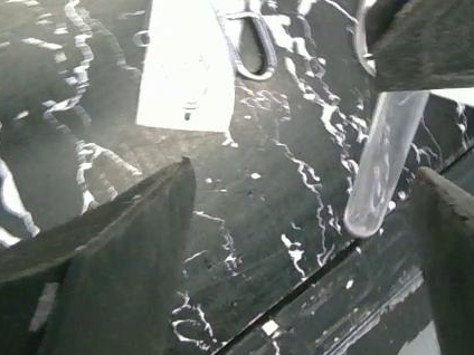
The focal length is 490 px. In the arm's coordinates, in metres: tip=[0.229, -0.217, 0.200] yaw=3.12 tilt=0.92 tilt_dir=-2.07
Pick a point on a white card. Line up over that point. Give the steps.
White card: at (186, 68)
Spot straight below the gripper: (152, 116)
Gap right in the image: about 0.022 m
Gap up in the image: about 0.029 m
Image right, in the arm's axes = (cos(yaw), sin(yaw)) = (cos(3.12), sin(3.12)) = (-1.000, 0.022)
Image up, in the arm's axes = (-sin(yaw), cos(yaw)) = (-0.022, -1.000)
Move = gap right * image right + gap up * image up = 0.022 * (-1.000, 0.022) + 0.029 * (-0.022, -1.000) = (-0.023, -0.029) m
New position = tip + move = (0.229, -0.217) + (-0.023, -0.029) = (0.206, -0.246) m
Distance to move = sqrt((-0.023)^2 + (-0.029)^2) = 0.037 m
Lined up before the move (within 0.02 m)? 0.037 >= 0.02, so no
